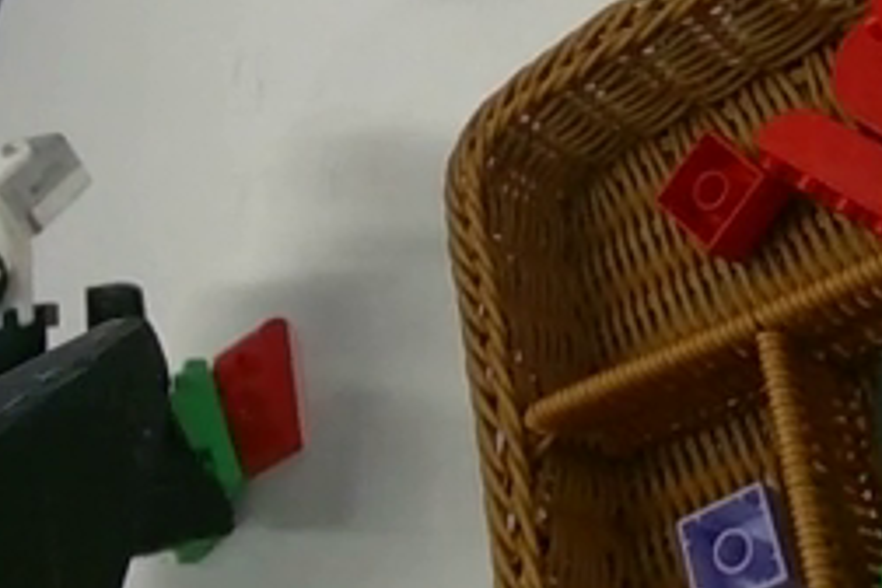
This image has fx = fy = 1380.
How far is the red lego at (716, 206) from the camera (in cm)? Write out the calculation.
Real size ≈ 3.1 cm
Opposite edges: (694, 236), (751, 161)
Size in the image = √((751 - 694)² + (236 - 161)²) = 94 px
Distance from the camera = focal length × real size / size in the image = 1380 × 3.1 / 94 = 45.5 cm
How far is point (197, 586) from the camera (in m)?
0.590
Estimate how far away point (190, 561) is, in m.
0.598
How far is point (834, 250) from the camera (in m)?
0.443
